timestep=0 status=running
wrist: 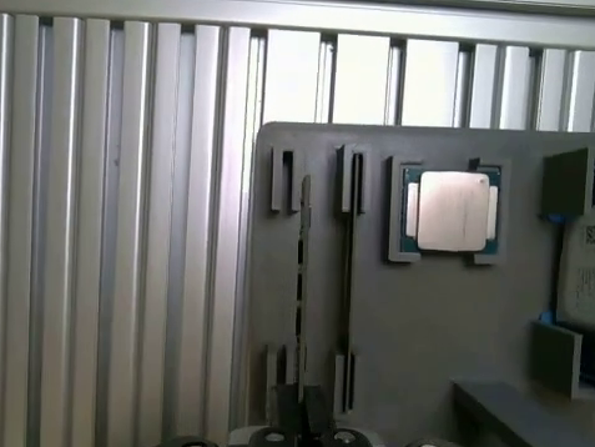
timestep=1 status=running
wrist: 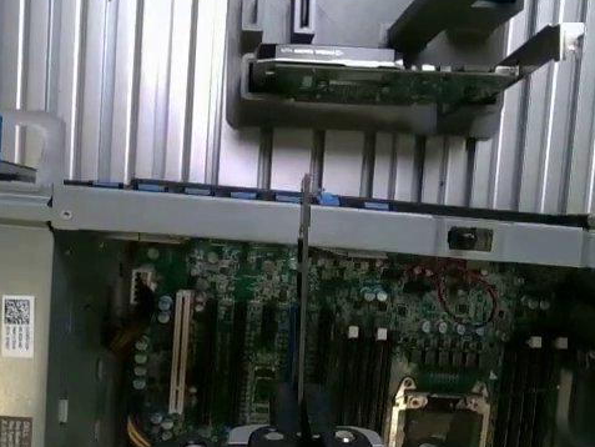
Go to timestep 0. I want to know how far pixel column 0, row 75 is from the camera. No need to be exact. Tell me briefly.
Estimated at 0.27 m.

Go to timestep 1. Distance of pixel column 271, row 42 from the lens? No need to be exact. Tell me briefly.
About 0.36 m from the camera.

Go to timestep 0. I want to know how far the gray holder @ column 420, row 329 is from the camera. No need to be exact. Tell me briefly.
Close to 0.28 m.

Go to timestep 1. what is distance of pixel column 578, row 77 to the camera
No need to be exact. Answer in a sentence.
Pixel column 578, row 77 sits about 0.41 m away.

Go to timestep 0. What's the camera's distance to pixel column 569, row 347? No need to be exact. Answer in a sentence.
The camera is 0.25 m from pixel column 569, row 347.

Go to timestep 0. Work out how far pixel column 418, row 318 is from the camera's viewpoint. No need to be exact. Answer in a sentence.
That's 0.28 m.

